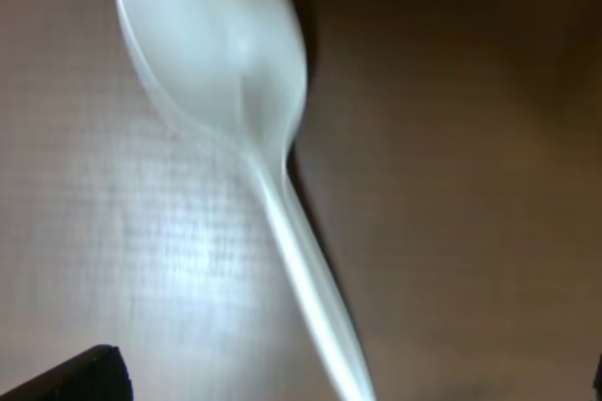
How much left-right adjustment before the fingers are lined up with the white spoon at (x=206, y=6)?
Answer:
3.5 centimetres left.
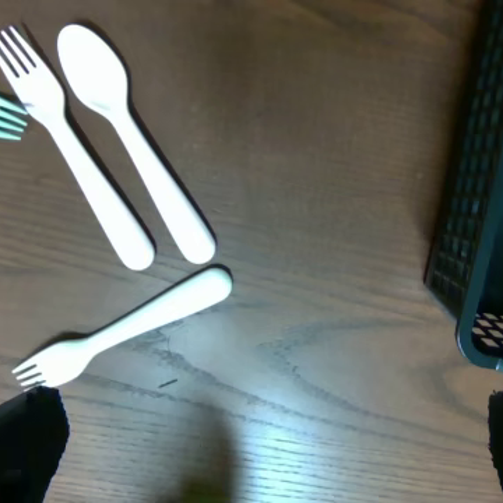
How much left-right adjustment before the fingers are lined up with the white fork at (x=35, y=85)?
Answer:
14.3 centimetres left.
